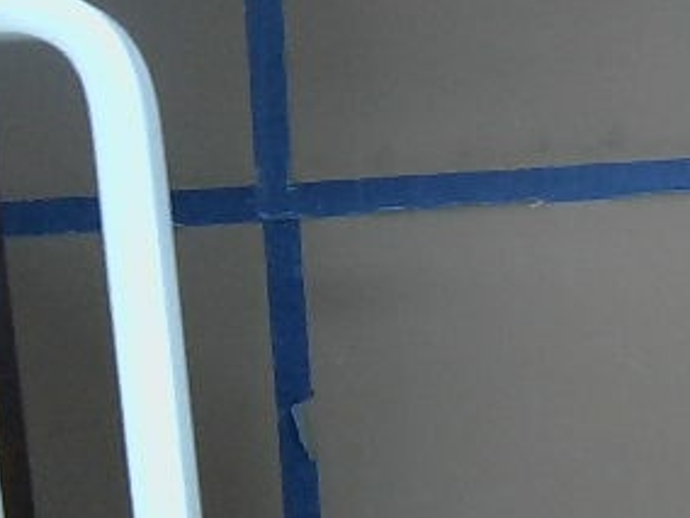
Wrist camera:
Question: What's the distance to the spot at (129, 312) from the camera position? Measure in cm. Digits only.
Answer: 16.2

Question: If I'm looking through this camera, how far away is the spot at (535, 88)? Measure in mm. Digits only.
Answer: 296

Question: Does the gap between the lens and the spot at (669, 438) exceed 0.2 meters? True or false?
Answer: true

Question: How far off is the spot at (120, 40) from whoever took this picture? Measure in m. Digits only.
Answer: 0.157

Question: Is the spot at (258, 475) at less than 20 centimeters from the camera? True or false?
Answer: false

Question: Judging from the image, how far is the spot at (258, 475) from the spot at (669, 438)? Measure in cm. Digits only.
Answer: 11.2

